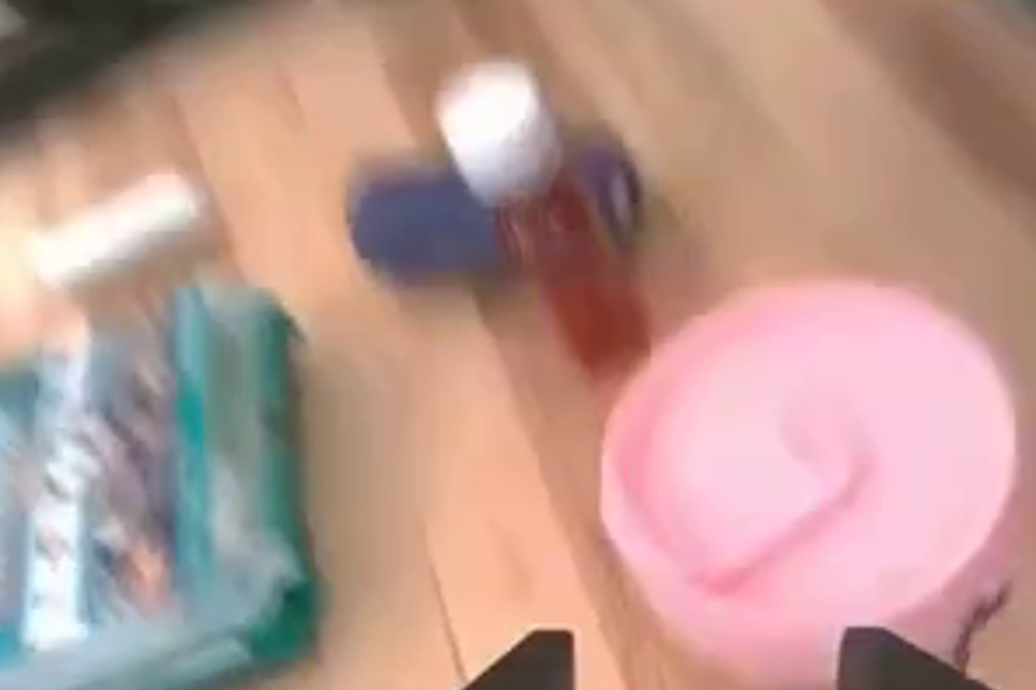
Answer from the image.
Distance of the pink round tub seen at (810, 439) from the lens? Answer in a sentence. The distance from the camera to the pink round tub seen at (810, 439) is 24.7 centimeters.
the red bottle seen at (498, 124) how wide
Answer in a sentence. Width-wise, the red bottle seen at (498, 124) comes in at 2.7 centimeters.
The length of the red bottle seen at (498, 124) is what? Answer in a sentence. From one end to the other, the red bottle seen at (498, 124) is roughly 10.5 centimeters.
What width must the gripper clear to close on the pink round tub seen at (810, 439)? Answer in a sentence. Measured across, the pink round tub seen at (810, 439) comes to 8.5 centimeters.
